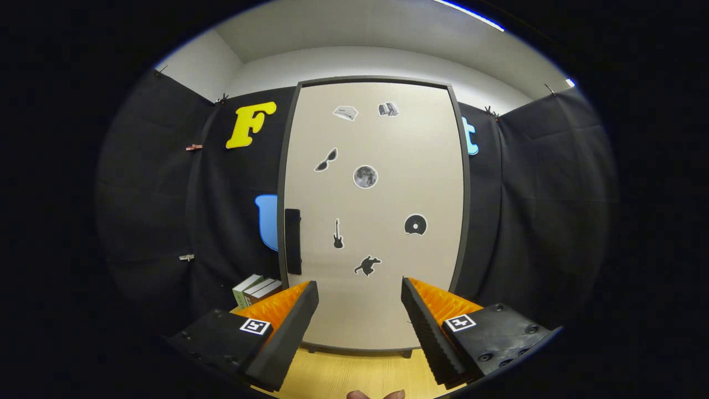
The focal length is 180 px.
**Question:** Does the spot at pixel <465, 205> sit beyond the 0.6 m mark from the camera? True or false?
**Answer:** False.

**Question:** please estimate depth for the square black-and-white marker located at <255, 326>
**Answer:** Approx. 0.060 m.

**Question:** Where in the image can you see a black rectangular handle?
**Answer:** <292, 241>

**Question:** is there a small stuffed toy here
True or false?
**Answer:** False.

